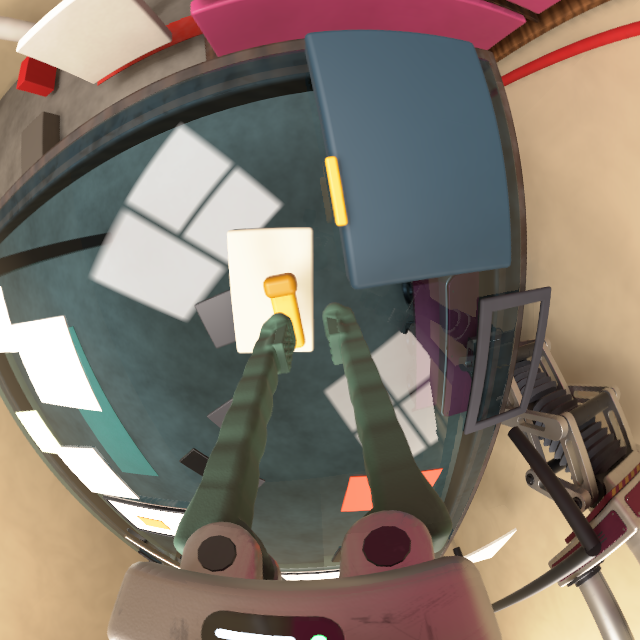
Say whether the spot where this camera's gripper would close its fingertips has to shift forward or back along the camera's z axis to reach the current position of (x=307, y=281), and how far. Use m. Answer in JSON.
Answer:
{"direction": "forward", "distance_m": 0.110}

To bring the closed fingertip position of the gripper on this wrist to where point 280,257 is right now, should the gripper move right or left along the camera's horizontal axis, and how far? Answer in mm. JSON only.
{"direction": "left", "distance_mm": 34}

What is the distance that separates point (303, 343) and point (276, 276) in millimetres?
65

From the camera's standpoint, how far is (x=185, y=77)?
216 millimetres

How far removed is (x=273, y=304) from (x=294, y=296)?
1.9 centimetres

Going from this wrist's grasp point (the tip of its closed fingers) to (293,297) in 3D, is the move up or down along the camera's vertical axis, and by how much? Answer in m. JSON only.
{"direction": "up", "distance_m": 0.024}

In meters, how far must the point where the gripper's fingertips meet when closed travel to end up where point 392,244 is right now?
0.113

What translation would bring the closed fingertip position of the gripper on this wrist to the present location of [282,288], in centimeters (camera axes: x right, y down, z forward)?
(-2.4, -3.1, 4.6)

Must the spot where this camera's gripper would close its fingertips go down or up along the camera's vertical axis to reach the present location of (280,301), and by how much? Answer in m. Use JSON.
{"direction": "up", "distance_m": 0.021}

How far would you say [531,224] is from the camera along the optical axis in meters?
0.851

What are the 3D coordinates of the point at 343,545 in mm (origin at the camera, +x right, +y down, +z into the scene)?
(5, 44, 40)

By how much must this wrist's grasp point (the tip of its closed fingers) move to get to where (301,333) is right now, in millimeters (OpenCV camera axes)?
(-10, 7, 68)

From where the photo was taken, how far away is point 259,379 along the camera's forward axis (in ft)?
0.362

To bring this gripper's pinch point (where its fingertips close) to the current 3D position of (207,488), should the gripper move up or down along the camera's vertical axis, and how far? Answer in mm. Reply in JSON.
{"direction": "down", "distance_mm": 40}

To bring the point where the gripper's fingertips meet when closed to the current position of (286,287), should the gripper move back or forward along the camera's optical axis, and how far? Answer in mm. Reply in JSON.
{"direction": "forward", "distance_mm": 46}

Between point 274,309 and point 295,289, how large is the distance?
0.085 feet

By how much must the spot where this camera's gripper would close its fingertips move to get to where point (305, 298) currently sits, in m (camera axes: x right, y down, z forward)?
(-0.009, -0.028, 0.116)

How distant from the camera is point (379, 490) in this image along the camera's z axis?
0.177ft

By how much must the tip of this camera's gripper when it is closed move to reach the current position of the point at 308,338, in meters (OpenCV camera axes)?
(-0.006, 0.016, 0.133)

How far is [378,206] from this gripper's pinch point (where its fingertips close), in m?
0.123
